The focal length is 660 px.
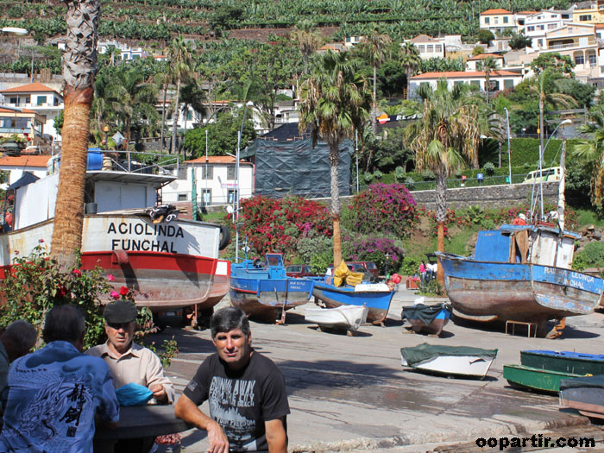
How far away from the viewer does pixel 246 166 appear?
165 feet

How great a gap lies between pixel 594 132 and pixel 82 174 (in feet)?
102

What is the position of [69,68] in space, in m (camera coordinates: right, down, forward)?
(-3.44, -2.33, 9.78)

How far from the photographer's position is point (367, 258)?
121 ft

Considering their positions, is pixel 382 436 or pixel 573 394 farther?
pixel 573 394

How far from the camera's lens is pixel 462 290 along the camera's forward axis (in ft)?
75.9

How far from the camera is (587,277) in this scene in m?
21.8

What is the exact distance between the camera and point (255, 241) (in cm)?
3978

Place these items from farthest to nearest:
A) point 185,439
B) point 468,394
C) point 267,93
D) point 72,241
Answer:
point 267,93, point 468,394, point 72,241, point 185,439

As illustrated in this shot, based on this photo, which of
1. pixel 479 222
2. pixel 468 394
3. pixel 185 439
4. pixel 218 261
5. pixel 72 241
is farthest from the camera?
pixel 479 222

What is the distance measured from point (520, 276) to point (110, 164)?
42.9 ft

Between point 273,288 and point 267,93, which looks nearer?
point 273,288

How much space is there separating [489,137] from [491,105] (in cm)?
1294

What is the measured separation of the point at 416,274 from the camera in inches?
1442

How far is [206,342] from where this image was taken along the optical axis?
15.8 m

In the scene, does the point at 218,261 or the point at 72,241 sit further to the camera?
the point at 218,261

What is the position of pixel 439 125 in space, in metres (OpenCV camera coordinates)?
(5.53, -4.06, 26.57)

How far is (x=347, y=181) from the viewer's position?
4800 centimetres

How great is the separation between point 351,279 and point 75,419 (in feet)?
60.9

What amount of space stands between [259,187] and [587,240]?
22582 mm

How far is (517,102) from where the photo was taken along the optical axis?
77.3 meters

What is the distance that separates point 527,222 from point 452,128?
15.1m

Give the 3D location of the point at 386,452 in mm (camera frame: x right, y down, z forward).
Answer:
(1026, 2758, 8070)
